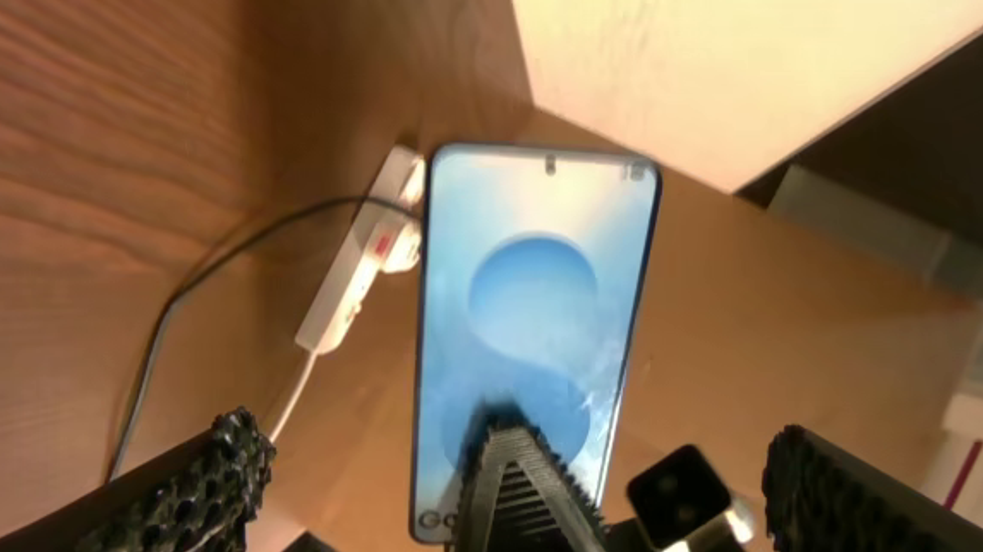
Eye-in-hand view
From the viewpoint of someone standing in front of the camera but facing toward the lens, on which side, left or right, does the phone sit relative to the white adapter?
Left.
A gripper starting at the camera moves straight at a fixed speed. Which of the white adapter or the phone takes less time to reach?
The phone.
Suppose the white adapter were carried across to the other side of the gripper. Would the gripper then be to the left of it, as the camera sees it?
Yes.
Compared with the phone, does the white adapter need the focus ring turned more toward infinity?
Yes.
